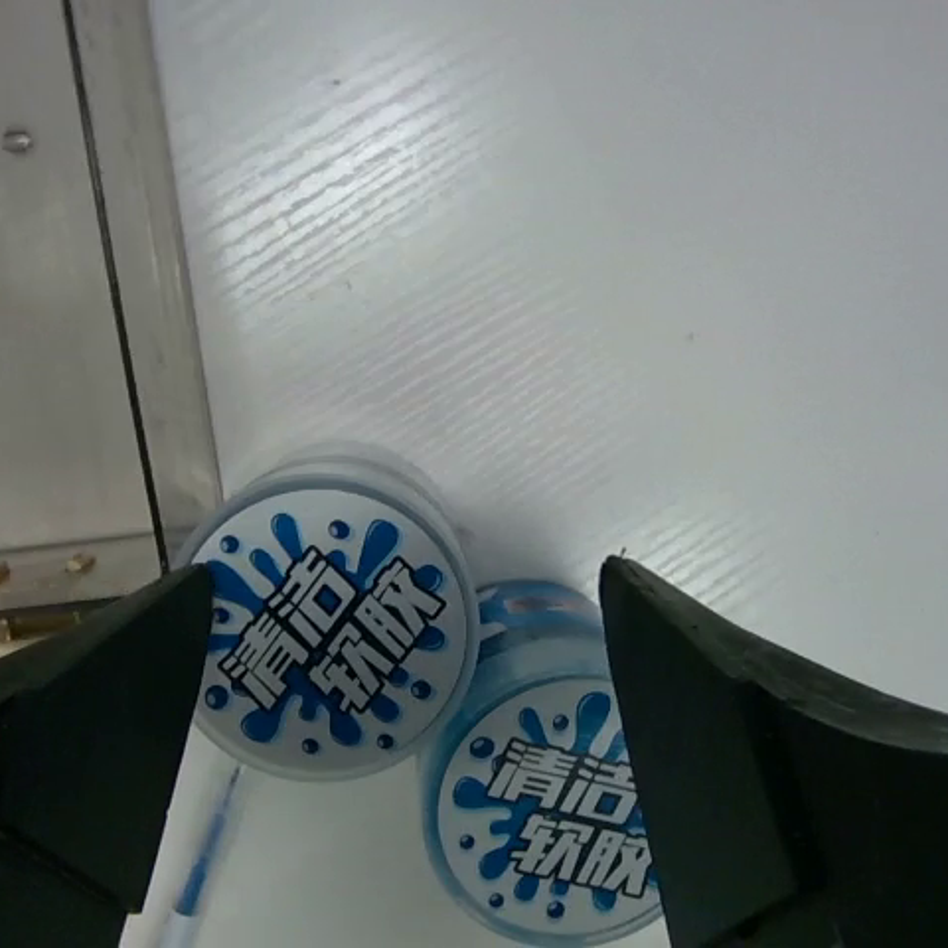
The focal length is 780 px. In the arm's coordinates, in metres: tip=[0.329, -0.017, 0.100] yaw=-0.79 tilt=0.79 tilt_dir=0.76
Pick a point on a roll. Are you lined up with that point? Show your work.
Roll: pixel (330, 642)
Where the gripper would land if lowered straight down: (405, 576)
Gap right in the picture ≈ -0.015 m
Gap up in the picture ≈ -0.013 m
Picture right, in the arm's axes = (cos(yaw), sin(yaw)) = (cos(-0.79), sin(-0.79)) = (0.704, -0.710)
Picture up, in the arm's axes = (-sin(yaw), cos(yaw)) = (0.710, 0.704)
Move = gap right × picture right + gap up × picture up = -0.015 × (0.704, -0.710) + (-0.013) × (0.710, 0.704) = (-0.020, 0.001) m
New position = tip + move = (0.329, -0.017) + (-0.020, 0.001) = (0.309, -0.016) m
Length of the move = √((-0.020)² + 0.001²) = 0.02002 m
Lined up (within 0.02 m)? 0.02002 ≥ 0.02, so no
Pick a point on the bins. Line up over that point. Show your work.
Bins: pixel (172, 395)
Where the gripper would land if lowered straight down: (405, 576)
Gap right in the picture ≈ -0.065 m
Gap up in the picture ≈ 0.037 m
Picture right, in the arm's axes = (cos(yaw), sin(yaw)) = (cos(-0.79), sin(-0.79)) = (0.704, -0.710)
Picture up, in the arm's axes = (-sin(yaw), cos(yaw)) = (0.710, 0.704)
Move = gap right × picture right + gap up × picture up = -0.065 × (0.704, -0.710) + 0.037 × (0.710, 0.704) = (-0.019, 0.072) m
New position = tip + move = (0.329, -0.017) + (-0.019, 0.072) = (0.310, 0.055) m
Length of the move = √((-0.019)² + 0.072²) = 0.074 m
Already lined up (within 0.02 m)? 0.074 ≥ 0.02, so no
